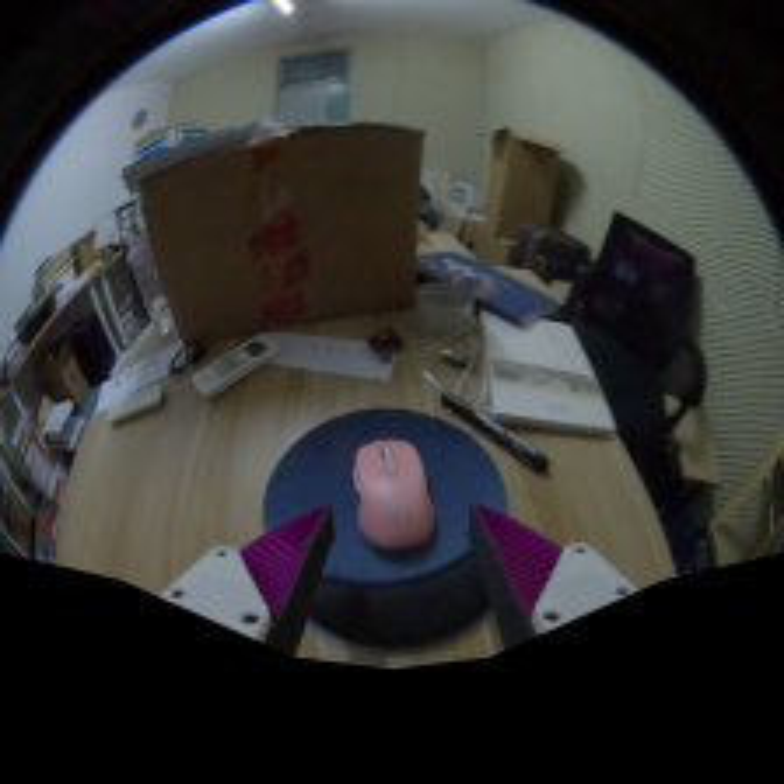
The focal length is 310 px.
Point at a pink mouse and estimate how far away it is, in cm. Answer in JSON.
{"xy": [397, 509], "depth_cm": 22.4}
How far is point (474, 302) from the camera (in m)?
0.50
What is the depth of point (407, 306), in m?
0.52
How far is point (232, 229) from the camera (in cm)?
33.5
